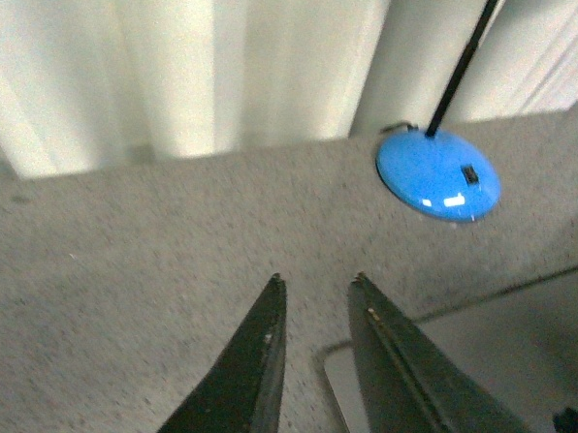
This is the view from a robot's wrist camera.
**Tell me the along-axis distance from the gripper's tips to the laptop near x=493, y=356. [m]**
0.118m

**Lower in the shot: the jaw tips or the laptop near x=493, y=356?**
the laptop near x=493, y=356

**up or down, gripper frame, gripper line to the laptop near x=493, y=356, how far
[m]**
0.176m down

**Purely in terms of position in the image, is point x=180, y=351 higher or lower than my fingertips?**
lower

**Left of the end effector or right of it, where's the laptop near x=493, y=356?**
right

